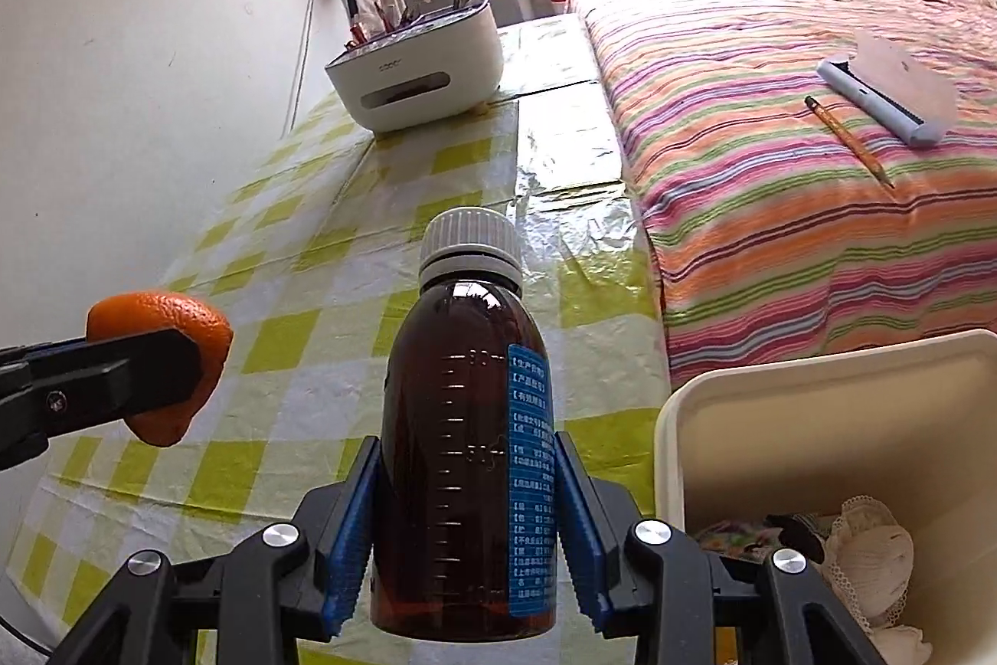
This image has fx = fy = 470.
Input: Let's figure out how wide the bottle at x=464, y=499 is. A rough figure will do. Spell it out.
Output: four centimetres
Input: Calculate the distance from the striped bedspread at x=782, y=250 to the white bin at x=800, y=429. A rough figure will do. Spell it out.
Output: thirteen centimetres
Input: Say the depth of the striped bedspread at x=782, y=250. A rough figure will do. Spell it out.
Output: twenty-five centimetres
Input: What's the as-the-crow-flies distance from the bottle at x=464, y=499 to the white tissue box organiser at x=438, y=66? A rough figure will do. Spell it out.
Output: forty-eight centimetres
